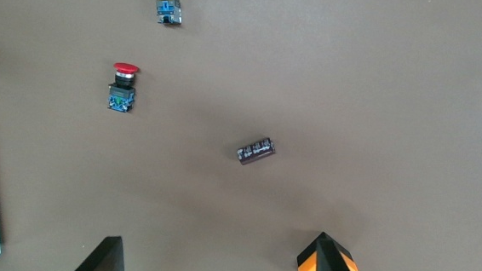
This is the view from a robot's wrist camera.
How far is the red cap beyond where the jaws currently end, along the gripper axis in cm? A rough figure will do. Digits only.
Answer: 39
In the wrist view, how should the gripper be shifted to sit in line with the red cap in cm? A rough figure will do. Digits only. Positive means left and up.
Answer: +18, +11
